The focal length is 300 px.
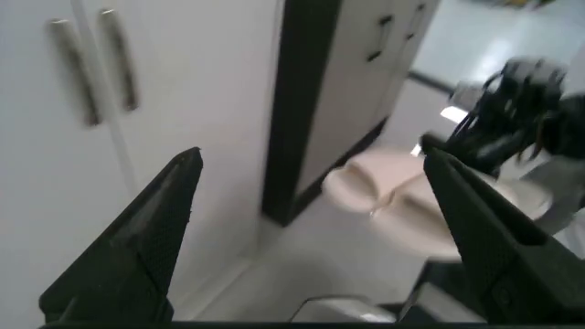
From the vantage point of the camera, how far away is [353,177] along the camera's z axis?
374mm

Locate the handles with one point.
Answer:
(73, 73)
